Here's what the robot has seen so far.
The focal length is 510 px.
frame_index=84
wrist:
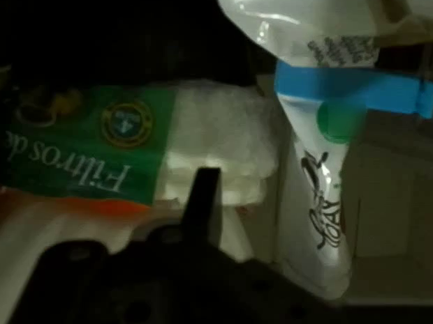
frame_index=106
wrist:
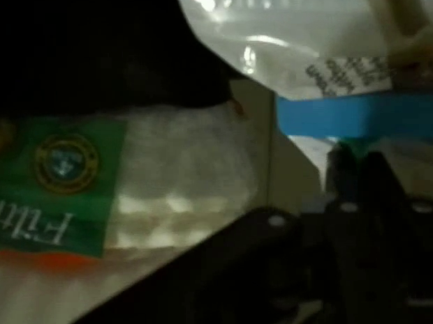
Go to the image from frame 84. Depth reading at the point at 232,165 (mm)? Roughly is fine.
192 mm.
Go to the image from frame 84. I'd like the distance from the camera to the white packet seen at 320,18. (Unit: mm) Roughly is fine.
161 mm.
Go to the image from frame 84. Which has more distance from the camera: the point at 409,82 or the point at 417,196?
The point at 417,196.
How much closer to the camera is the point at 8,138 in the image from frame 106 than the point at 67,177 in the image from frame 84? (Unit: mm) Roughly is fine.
28 mm.
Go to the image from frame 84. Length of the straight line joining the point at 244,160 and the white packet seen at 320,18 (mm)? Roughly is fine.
62 mm.
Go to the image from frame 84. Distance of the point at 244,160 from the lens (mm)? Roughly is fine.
196 mm.
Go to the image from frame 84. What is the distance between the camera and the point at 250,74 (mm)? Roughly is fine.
218 mm.
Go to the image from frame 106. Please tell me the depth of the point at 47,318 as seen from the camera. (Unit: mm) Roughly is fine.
164 mm.
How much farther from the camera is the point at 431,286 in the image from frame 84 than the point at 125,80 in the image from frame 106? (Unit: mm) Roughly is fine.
280 mm.
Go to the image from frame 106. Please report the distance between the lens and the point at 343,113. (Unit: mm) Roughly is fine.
149 mm.
